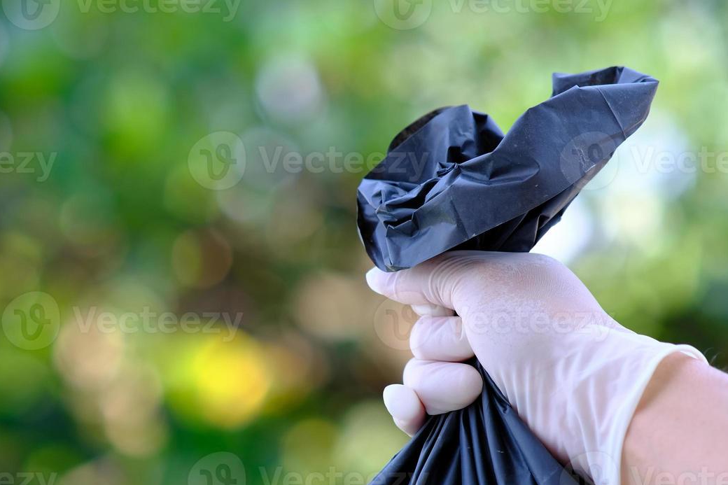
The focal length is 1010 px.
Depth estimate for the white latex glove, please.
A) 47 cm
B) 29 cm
A) 47 cm
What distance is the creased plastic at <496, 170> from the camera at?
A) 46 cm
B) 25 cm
A) 46 cm
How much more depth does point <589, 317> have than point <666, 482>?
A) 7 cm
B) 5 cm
A) 7 cm
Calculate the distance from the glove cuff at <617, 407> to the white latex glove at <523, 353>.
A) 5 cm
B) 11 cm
A) 5 cm
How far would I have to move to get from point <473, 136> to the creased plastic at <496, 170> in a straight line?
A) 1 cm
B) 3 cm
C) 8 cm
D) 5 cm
D) 5 cm
